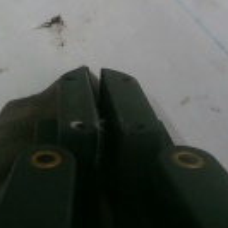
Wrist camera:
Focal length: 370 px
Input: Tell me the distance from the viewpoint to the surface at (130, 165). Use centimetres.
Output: 7.7
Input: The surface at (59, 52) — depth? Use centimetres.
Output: 12.5
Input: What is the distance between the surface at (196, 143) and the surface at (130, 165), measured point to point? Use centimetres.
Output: 4.0
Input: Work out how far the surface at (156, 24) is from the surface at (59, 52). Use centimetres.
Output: 3.4
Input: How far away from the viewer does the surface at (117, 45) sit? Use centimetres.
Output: 12.5
